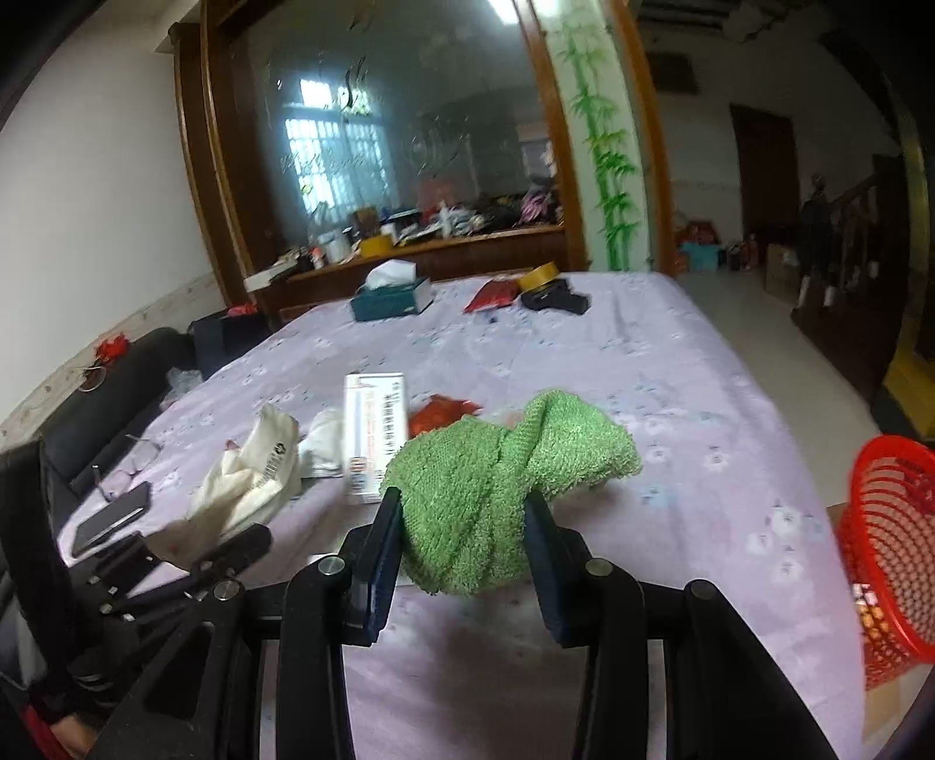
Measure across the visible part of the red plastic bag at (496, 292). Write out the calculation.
Real size ≈ 8.3 cm
Opposite edges: (473, 297), (518, 289)
Size in pixels = √((518 - 473)² + (297 - 289)²) = 46 px
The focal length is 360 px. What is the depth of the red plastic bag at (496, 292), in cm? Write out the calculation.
Distance = focal length · real size / size in pixels = 360 · 8.3 / 46 = 65.0 cm
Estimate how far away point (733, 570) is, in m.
0.144
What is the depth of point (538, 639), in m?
0.153
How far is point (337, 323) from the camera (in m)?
0.730
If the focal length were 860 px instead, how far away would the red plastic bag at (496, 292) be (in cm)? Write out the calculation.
Distance = focal length · real size / size in pixels = 860 · 8.3 / 46 = 155.2 cm
